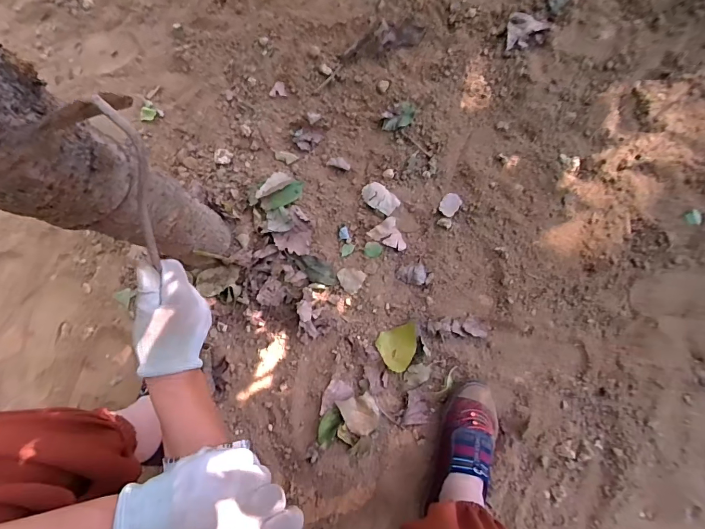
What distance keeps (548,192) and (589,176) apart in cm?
8.6

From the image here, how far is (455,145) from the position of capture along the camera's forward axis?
2.424ft

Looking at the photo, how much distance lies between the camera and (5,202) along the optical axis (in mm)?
284

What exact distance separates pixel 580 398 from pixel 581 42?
67.2 cm

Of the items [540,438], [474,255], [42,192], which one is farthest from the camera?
[474,255]

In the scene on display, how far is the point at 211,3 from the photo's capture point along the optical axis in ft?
2.600

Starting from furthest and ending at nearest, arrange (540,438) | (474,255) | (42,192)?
1. (474,255)
2. (540,438)
3. (42,192)

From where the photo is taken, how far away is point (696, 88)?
758mm

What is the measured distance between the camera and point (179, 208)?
1.656 feet

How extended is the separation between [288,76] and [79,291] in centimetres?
56.2

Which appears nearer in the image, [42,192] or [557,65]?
[42,192]

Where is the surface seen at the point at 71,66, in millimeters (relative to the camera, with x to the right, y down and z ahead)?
(-554, -391, 773)

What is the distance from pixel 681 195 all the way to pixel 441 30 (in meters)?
0.557

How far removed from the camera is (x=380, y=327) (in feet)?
2.233

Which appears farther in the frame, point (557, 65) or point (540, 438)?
point (557, 65)

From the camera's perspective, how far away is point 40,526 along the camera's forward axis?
0.240 meters

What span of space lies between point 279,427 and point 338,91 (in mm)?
627

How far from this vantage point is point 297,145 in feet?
2.437

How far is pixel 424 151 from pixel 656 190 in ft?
1.460

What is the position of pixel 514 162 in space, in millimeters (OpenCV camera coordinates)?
(305, -193, 739)

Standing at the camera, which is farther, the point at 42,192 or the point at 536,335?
the point at 536,335

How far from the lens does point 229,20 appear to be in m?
0.789

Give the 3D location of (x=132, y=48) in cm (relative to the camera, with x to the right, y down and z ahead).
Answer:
(-44.4, -43.6, 79.1)
